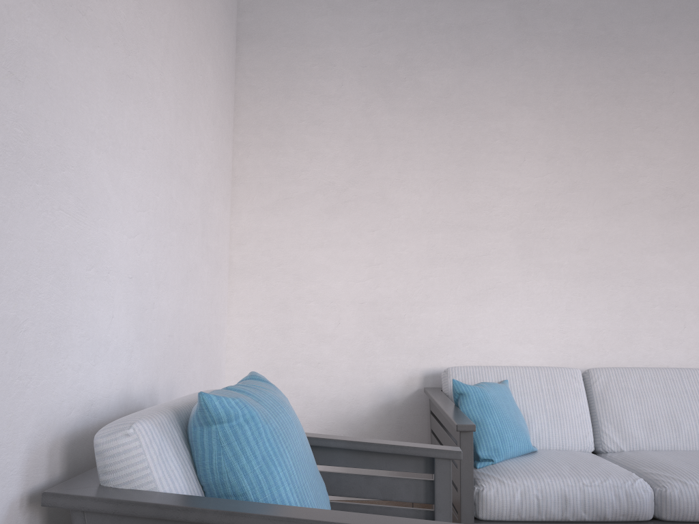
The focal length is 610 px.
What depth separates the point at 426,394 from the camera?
2888mm

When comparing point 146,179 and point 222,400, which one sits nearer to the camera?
point 222,400

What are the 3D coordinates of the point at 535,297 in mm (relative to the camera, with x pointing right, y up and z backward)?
(951, -183, -3094)

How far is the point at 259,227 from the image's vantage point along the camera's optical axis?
122 inches

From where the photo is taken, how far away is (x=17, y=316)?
1044mm

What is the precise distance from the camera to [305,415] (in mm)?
3002

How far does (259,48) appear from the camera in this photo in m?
3.20

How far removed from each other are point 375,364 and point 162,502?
205 centimetres

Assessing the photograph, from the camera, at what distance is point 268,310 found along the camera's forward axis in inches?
120

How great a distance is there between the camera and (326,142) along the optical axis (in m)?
3.16

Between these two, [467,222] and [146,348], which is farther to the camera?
[467,222]

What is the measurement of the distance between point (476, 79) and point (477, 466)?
1.97m

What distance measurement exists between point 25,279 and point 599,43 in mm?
3144

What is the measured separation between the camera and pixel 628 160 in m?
3.18

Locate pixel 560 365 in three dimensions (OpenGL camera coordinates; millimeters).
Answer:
(1064, -523, -3059)

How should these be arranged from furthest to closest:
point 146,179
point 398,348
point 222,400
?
point 398,348, point 146,179, point 222,400

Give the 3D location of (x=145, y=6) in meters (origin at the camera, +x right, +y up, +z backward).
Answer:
(-0.58, 0.72, -1.71)

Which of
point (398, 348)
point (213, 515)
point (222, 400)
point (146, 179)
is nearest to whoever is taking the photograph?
point (213, 515)

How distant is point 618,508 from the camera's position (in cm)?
219

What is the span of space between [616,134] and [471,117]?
772mm

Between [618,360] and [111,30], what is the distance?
273 centimetres

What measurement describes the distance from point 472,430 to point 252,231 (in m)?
1.51
